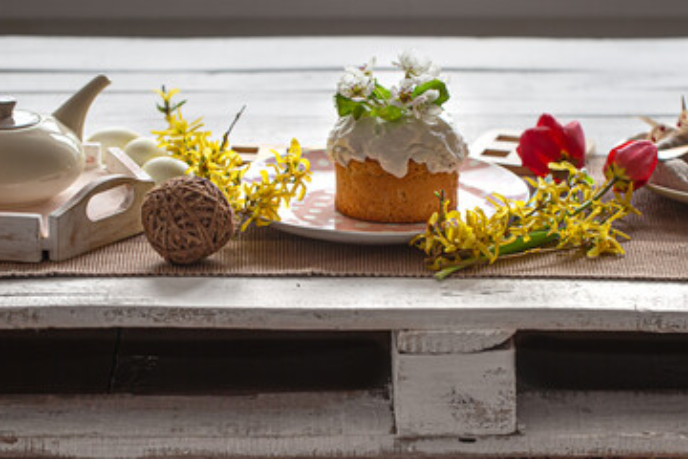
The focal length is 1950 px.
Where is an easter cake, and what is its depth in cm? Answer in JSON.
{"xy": [394, 144], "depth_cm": 187.1}
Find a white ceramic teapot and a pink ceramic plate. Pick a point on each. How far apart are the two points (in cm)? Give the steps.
White ceramic teapot: at (8, 150), depth ≈ 184.9 cm
Pink ceramic plate: at (383, 234), depth ≈ 182.4 cm
Difference in the image plane ≈ 36.5 cm
Depth difference = 184.9 − 182.4 = 2.5 cm
Straight-line distance = √(difference in the image plane² + depth difference²) = √(36.5² + 2.5²) = 36.6 cm
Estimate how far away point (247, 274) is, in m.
1.78
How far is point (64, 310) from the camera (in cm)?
171.6
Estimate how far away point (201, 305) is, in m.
1.72
